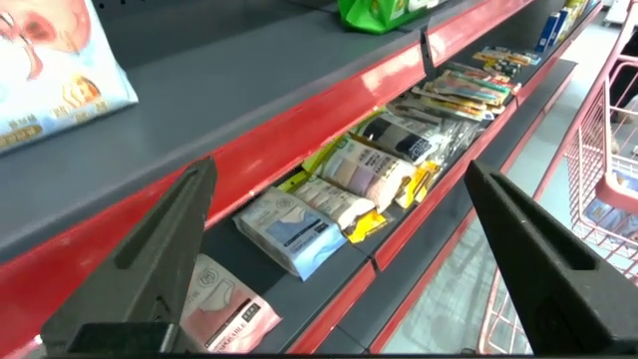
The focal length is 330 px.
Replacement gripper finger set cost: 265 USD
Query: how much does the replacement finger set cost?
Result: The replacement gripper finger set costs 265 USD.
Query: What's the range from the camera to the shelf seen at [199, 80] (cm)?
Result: 27.0
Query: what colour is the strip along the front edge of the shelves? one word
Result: Red
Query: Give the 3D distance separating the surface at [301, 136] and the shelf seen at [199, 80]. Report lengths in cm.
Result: 10.0
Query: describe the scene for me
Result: It's a store-style aisle with dark grey shelves that have red front edges, seen at a tilt between two black gripper fingers. Soft packets in pink, blue, white and yellow sit on the middle shelf, with more items further along. A pink wire cart stands on the pale floor at the right.
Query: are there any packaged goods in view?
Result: Yes, there are several packages in view.
